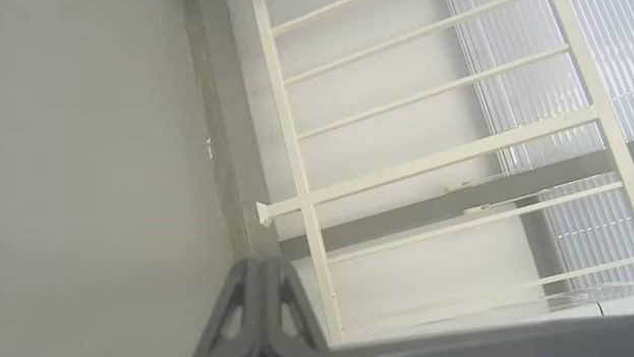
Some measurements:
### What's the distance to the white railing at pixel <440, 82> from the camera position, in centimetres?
117.6 cm.

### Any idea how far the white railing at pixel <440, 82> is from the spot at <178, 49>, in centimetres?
64.1 cm.

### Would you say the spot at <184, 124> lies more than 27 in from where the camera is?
Yes.

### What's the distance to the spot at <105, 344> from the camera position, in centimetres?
71.7 cm.

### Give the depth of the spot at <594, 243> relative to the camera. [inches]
42.8 in.

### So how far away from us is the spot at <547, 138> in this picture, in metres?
1.112 m.

